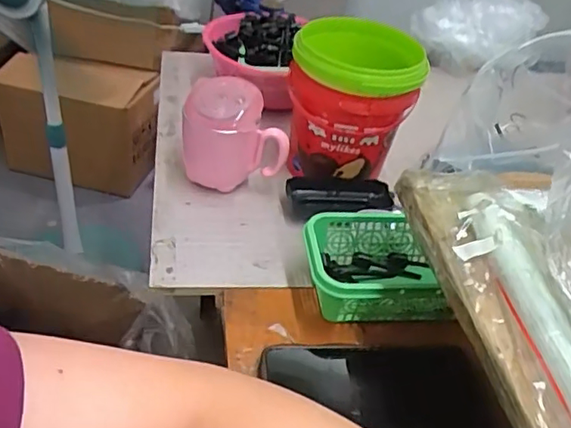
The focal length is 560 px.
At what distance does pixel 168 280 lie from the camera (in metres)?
0.501

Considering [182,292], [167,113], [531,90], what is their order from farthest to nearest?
[167,113]
[531,90]
[182,292]

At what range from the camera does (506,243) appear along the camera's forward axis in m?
0.356

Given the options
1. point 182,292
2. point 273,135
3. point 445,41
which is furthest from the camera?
point 445,41

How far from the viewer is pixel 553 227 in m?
0.300

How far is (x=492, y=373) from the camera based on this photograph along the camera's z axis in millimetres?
305

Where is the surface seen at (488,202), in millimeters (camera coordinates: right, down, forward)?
(133, -8, 375)

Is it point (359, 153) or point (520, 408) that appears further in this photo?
point (359, 153)

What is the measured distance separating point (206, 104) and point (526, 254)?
1.089 feet

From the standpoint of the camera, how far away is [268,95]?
2.337ft

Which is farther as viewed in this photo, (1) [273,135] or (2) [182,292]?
(1) [273,135]

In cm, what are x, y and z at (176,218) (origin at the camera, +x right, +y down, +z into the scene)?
(-10.9, 0.4, 56.1)

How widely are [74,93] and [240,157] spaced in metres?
1.133

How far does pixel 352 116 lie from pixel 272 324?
0.218 metres

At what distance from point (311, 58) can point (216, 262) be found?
0.217m

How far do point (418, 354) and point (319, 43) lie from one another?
371 millimetres

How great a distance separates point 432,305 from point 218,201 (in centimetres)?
24.3

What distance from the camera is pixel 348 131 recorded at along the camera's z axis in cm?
56.6

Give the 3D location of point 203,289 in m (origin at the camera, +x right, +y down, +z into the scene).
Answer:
(-0.073, 0.067, 0.495)

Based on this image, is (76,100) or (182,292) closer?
(182,292)

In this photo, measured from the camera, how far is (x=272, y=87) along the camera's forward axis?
701mm

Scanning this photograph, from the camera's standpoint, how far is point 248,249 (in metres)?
0.538

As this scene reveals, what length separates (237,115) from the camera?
54.9cm
